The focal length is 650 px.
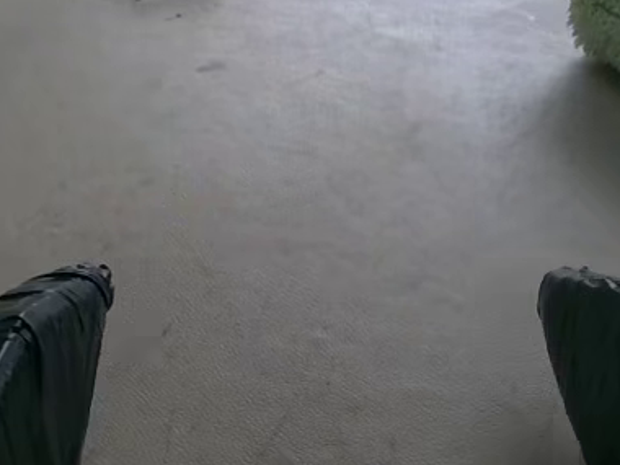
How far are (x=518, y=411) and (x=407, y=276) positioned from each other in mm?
33

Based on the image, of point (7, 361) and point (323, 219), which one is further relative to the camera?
point (323, 219)

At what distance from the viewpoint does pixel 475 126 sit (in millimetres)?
168

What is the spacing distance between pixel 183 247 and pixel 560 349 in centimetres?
7.2

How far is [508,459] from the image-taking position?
0.331ft

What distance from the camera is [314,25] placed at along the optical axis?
0.666ft

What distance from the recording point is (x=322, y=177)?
14.9cm

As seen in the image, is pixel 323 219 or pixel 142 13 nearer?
pixel 323 219

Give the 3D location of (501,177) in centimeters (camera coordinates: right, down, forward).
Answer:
(4.5, -1.3, 15.4)

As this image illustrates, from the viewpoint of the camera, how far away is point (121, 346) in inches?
4.35

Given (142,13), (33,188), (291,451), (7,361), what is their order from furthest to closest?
1. (142,13)
2. (33,188)
3. (291,451)
4. (7,361)

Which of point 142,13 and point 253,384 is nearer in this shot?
point 253,384

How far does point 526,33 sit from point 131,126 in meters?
0.129

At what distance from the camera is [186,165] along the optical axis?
5.84 inches

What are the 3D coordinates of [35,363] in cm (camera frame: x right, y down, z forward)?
(-3.0, 1.4, 6.7)

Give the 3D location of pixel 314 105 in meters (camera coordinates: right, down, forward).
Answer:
(0.001, -0.034, 0.170)

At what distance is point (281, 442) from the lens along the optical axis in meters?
0.100

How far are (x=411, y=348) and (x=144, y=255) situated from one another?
0.179ft

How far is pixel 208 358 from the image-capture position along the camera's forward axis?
0.110m

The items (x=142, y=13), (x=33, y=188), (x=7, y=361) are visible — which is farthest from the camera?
(x=142, y=13)

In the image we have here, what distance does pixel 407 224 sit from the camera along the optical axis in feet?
0.457

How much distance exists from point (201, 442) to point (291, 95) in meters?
0.102
